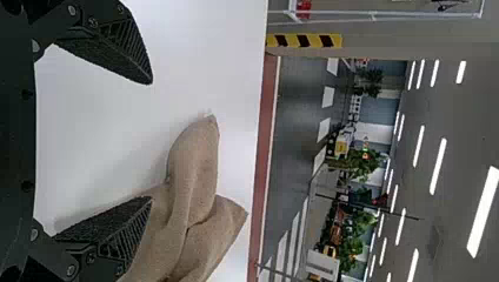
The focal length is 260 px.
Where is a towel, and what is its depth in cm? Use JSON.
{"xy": [194, 188], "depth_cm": 35.8}
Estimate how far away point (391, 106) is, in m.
12.654
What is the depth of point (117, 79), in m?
0.291
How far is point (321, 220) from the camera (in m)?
9.099
